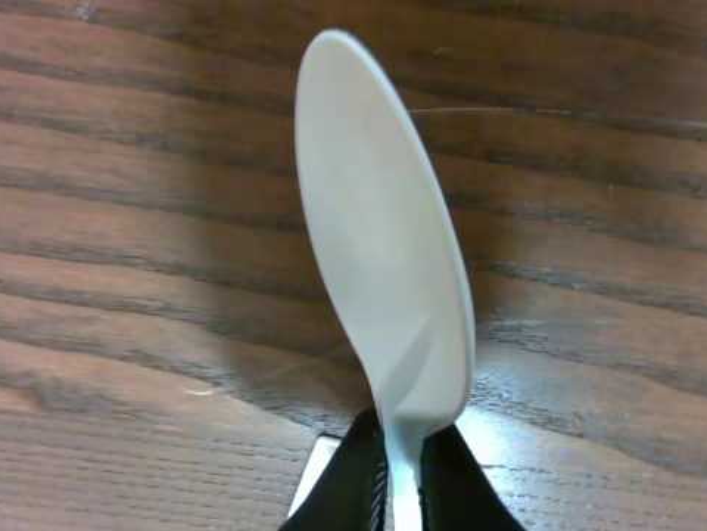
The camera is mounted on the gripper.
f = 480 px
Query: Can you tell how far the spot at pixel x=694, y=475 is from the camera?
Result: 9 centimetres.
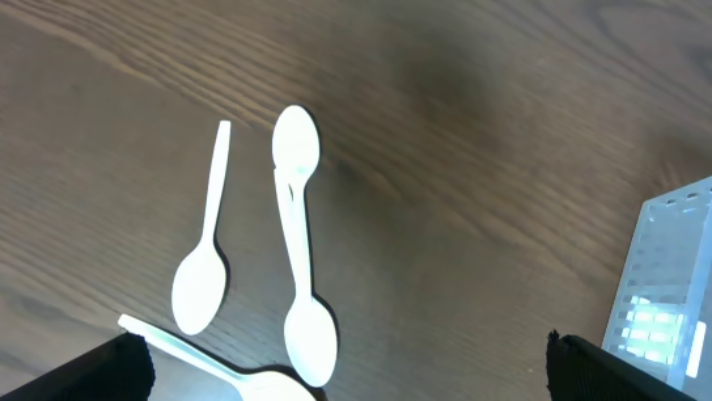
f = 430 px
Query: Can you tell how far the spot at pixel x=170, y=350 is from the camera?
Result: 31 centimetres.
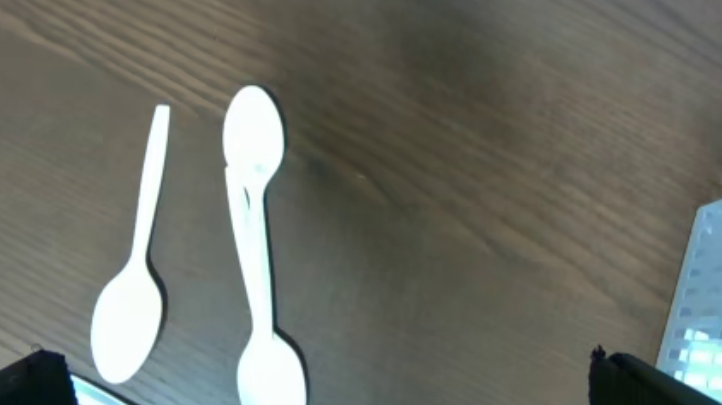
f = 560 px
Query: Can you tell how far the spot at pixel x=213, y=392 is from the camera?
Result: 32 centimetres.
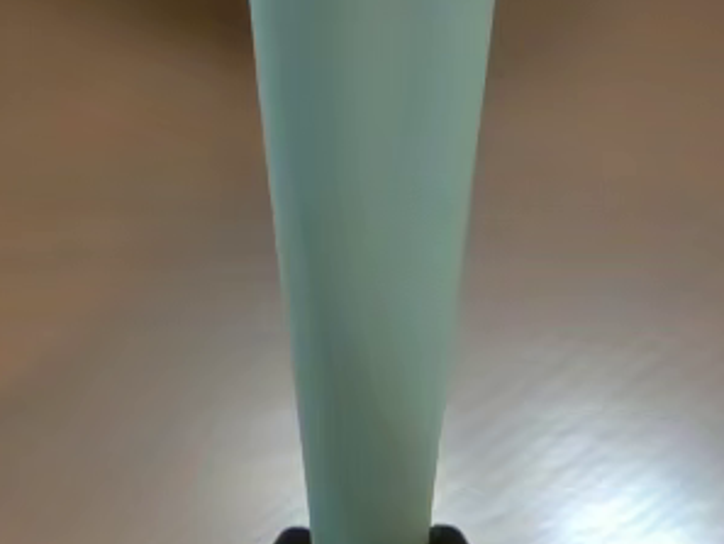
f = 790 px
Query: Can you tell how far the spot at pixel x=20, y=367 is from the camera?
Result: 18 centimetres.
